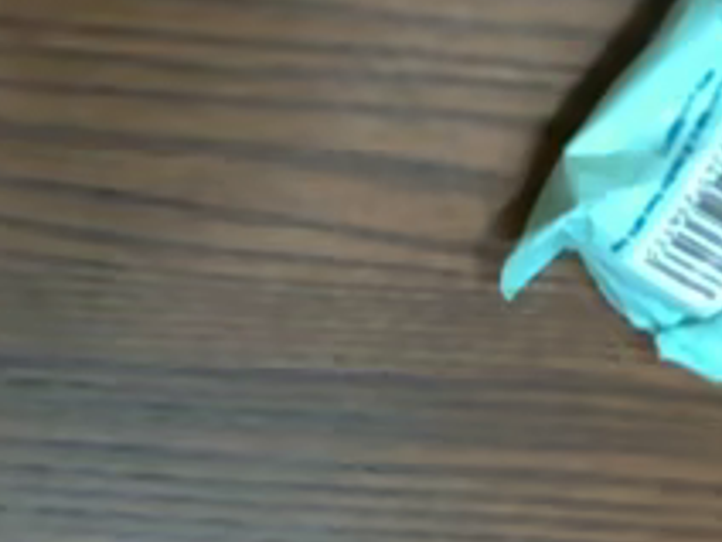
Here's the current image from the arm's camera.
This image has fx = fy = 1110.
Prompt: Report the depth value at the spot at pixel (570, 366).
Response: 18.1 centimetres

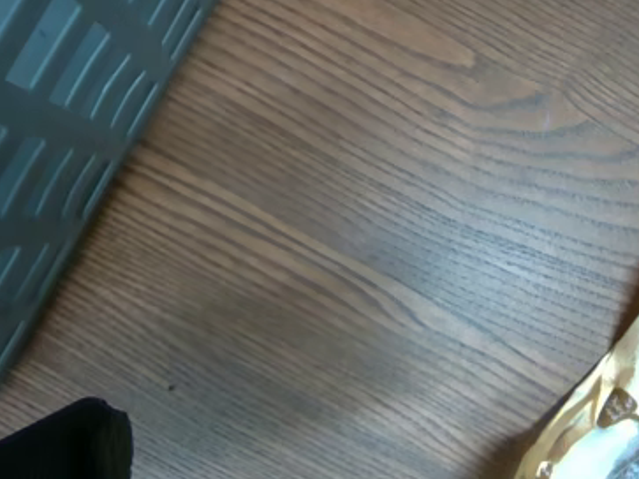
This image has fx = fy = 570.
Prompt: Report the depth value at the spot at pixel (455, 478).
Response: 28.3 centimetres

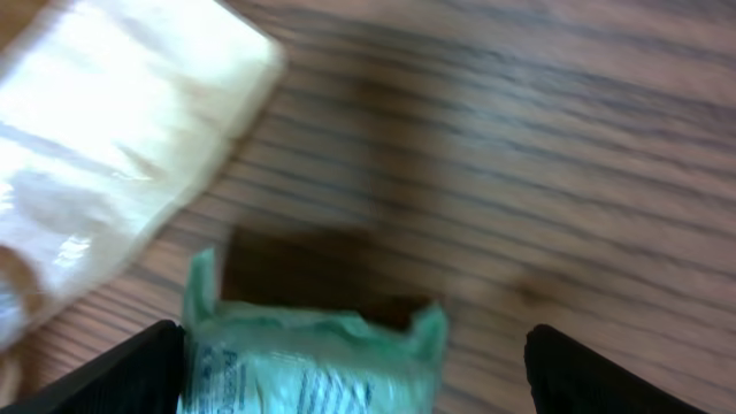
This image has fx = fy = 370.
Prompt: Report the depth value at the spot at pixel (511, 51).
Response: 9.8 centimetres

